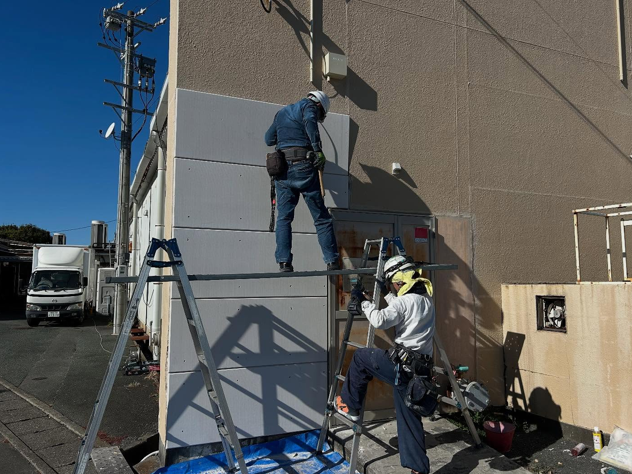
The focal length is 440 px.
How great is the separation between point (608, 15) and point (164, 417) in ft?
27.4

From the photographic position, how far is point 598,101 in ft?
21.7

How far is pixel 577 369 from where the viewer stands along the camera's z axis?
4.79 metres

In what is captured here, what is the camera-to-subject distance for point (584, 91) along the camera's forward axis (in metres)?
6.49

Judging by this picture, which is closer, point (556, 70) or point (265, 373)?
point (265, 373)

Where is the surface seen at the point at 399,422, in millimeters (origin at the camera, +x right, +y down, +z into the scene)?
(683, 1511, 3573)

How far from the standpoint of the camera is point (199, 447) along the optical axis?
157 inches

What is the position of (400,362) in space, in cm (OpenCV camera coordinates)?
(68, 101, 354)

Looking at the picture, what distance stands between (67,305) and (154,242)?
14.6 meters

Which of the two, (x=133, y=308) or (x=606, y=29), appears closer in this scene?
(x=133, y=308)

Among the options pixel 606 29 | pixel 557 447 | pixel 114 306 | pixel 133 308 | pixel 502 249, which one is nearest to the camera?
pixel 133 308

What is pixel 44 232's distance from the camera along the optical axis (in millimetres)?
42920

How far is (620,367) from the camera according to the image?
4.39m

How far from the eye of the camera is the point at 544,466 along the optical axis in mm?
4171

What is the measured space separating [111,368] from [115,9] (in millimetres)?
17078

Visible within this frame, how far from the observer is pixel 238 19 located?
4.47m

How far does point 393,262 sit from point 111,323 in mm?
15203

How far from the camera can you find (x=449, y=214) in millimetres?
5419

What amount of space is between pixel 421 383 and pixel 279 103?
3.07 m

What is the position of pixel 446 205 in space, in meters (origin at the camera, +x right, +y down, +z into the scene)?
(1.62, -0.39, 5.41)

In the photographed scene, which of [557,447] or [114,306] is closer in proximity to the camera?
[557,447]

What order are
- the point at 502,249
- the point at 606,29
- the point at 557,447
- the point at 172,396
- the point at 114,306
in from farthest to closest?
the point at 114,306
the point at 606,29
the point at 502,249
the point at 557,447
the point at 172,396

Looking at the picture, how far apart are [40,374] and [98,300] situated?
839cm
